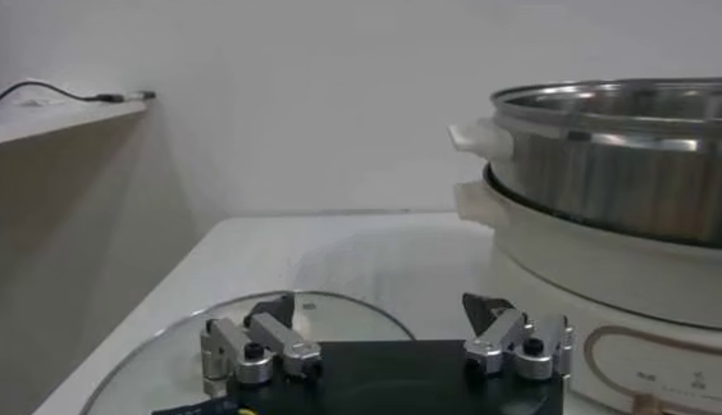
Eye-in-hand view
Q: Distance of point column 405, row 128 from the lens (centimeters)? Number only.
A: 67.7
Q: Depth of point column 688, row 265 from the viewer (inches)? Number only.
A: 9.7
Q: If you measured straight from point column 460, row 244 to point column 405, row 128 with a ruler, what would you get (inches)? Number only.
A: 8.1
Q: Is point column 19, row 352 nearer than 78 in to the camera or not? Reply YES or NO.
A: YES
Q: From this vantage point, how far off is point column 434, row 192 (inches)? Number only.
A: 28.0
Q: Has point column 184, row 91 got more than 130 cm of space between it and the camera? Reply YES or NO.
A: NO
